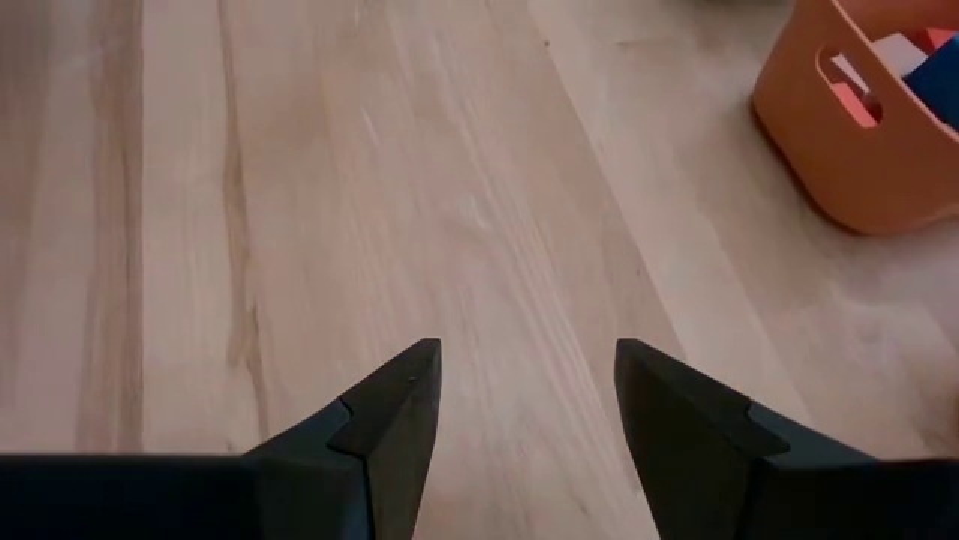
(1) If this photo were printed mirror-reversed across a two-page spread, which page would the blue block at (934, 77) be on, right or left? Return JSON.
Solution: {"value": "left"}
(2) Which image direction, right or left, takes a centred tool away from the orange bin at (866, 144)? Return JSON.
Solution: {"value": "left"}
